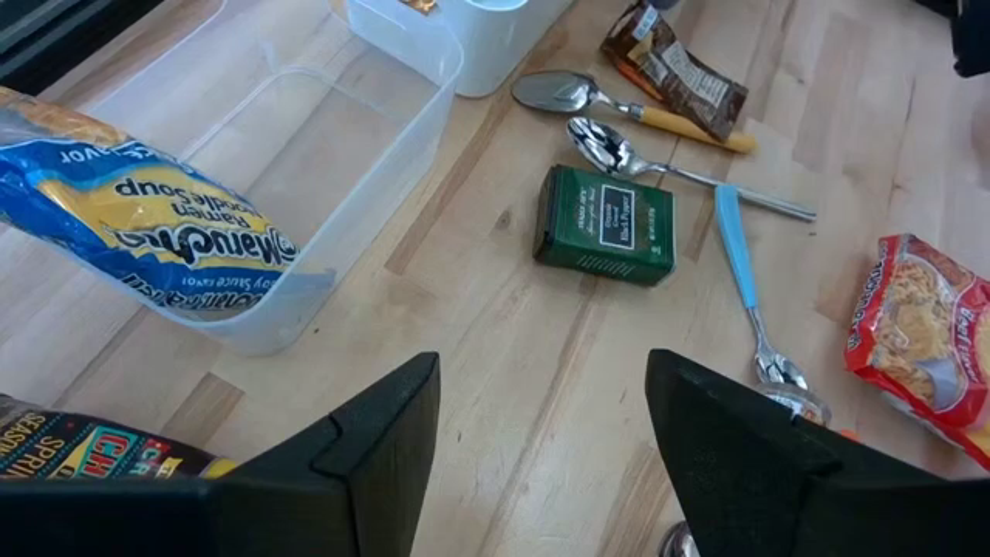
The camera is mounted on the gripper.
1. If a curtain were drawn across the photo starting from the right edge, would the packet at (703, 95) be hidden before the centre is?
yes
2. If the packet at (703, 95) slid sideways at a constant speed, which way, left or right, would get it out of the photo later?
left
